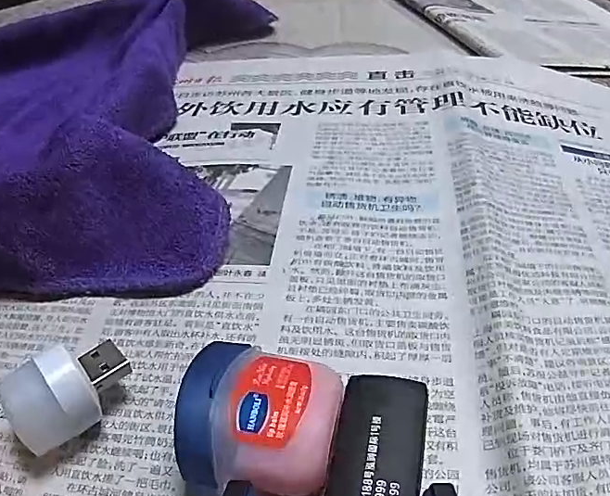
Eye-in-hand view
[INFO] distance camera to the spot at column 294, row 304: 16.8 cm
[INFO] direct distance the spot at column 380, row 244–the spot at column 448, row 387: 5.9 cm
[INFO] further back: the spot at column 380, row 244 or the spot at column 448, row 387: the spot at column 380, row 244
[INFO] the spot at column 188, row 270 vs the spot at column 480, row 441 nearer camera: the spot at column 480, row 441
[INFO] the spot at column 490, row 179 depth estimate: 21.0 cm
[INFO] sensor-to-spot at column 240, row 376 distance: 12.5 cm
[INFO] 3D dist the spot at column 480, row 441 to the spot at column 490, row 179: 11.4 cm
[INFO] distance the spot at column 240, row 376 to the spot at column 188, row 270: 6.1 cm
